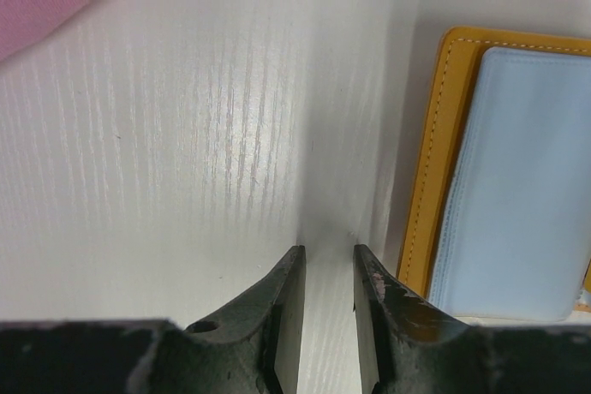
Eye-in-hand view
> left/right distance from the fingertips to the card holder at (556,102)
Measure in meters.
Right 0.075 meters.
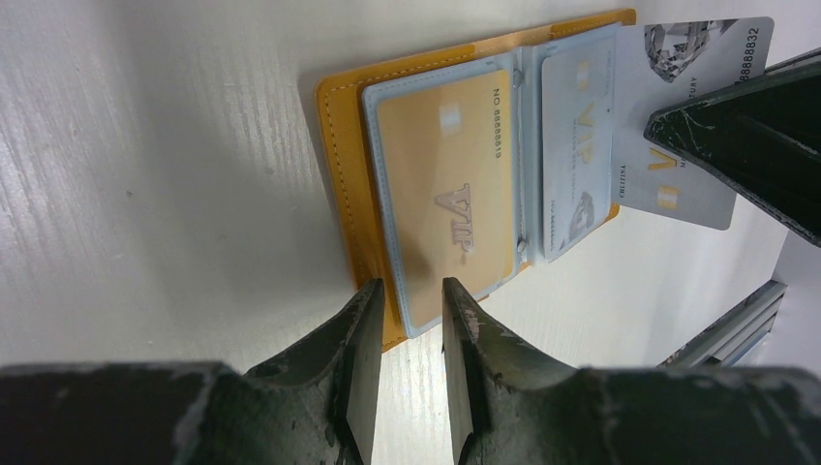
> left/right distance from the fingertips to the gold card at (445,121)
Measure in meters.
Right 0.011 meters.
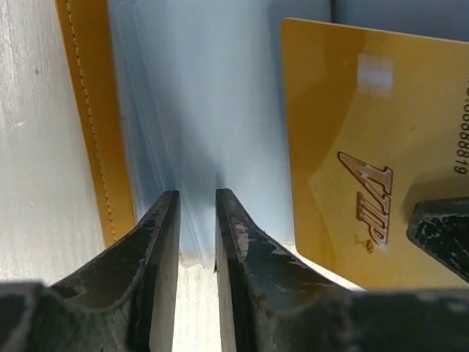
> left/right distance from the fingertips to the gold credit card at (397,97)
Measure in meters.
Right 0.047 meters.
